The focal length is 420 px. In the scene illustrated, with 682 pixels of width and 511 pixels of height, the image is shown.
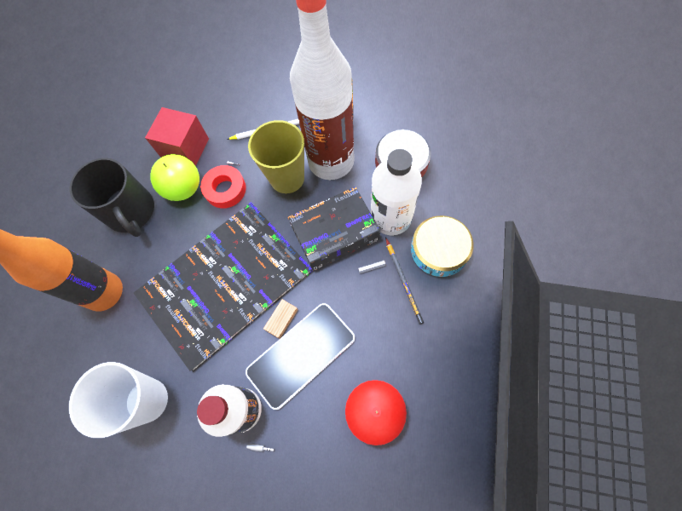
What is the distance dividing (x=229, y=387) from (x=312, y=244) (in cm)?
22.0

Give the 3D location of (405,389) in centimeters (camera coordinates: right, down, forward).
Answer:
(8.6, 17.9, 55.9)

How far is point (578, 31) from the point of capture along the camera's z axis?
75.4 cm

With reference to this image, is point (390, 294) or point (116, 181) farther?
point (116, 181)

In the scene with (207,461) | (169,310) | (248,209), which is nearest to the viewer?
(207,461)

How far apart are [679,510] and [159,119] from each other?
86.4cm

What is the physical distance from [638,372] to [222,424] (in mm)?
520

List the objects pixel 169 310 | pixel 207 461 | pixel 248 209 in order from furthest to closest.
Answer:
pixel 248 209, pixel 169 310, pixel 207 461

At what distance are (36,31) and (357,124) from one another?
2.191 feet

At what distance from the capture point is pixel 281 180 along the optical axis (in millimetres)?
617

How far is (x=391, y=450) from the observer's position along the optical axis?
534 millimetres

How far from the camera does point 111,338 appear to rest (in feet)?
1.973

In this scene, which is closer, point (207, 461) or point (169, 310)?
point (207, 461)

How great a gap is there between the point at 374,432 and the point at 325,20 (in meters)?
0.453

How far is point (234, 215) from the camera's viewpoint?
0.647 m

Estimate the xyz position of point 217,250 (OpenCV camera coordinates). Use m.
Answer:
(-0.184, -0.007, 0.628)

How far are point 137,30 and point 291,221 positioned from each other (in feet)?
1.759

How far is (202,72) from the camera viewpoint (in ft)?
2.502

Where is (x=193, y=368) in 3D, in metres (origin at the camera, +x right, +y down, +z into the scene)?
(-0.201, 0.154, 0.570)

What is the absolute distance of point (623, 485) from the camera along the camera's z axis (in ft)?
1.634

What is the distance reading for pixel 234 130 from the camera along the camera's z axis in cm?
71.6

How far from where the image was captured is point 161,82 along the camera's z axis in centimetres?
76.0

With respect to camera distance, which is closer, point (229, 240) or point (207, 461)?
point (207, 461)
